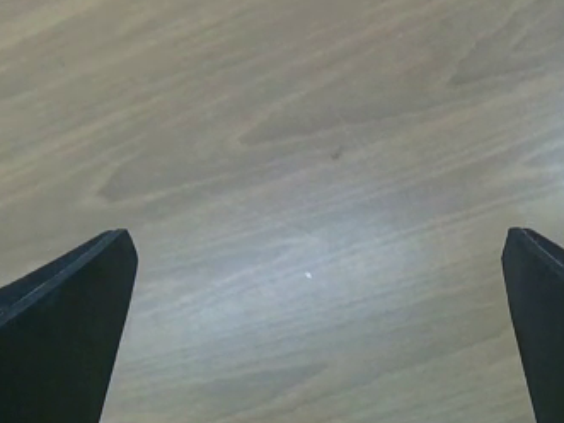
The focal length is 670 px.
**Tell me the distance between the camera and pixel (x=254, y=360). I need it in inches. Use a full sentence.**
The z-distance from the camera to pixel (x=254, y=360) is 16.4 inches.

**If I'm looking through this camera, how far away is pixel (x=249, y=265)? I need it in inches. Use a full sentence.**
Along the camera's viewing axis, pixel (x=249, y=265) is 16.5 inches out.

**Along the viewing direction, how far away is pixel (x=452, y=7)? I need it in inches. Use a full sentence.**
From where the picture was taken, pixel (x=452, y=7) is about 14.8 inches away.

**Are the camera and pixel (x=365, y=26) separated by more than 30 inches? Reply YES or NO.**
NO

**Guess how far pixel (x=433, y=248) is from the lens. I need it in inches. Use a full sentence.**
From where the picture was taken, pixel (x=433, y=248) is about 14.9 inches away.

**Camera distance of pixel (x=195, y=183)? I need it in inches. Use a full sentence.**
In this image, the depth of pixel (x=195, y=183) is roughly 17.1 inches.

